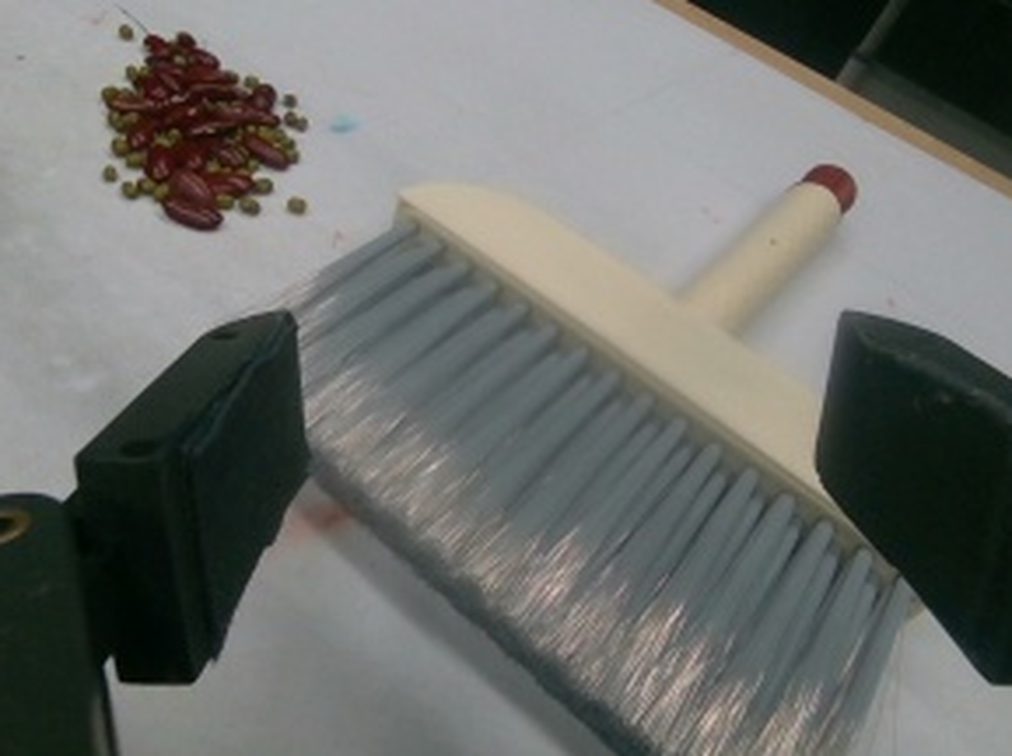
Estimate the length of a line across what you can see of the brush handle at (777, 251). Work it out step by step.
True size ≈ 1.9 cm
Opposite edges: (751, 225), (793, 267)
Size in pixels = √((793 − 751)² + (267 − 225)²) = 59 px
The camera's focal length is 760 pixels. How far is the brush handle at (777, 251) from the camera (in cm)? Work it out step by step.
Distance = focal length × true size ÷ size in pixels = 760 × 1.9 ÷ 59 = 24.5 cm
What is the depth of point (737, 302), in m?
0.227
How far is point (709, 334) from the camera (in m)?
0.196
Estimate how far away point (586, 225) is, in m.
0.260
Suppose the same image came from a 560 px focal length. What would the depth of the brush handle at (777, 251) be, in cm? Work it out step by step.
Distance = focal length × true size ÷ size in pixels = 560 × 1.9 ÷ 59 = 18.0 cm
